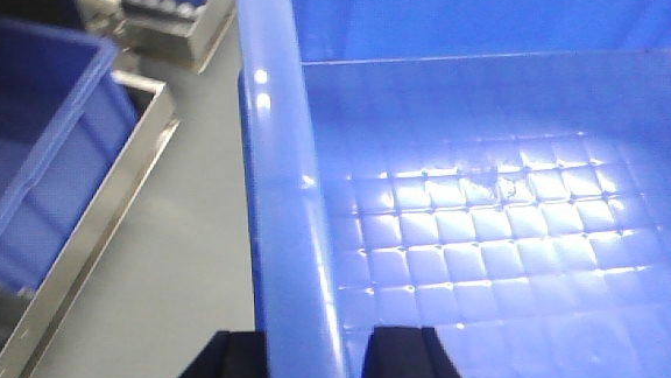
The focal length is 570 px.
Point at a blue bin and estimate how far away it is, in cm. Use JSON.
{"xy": [30, 179], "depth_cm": 81.6}
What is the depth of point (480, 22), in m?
0.355
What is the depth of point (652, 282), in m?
0.313
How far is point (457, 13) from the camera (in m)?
0.348
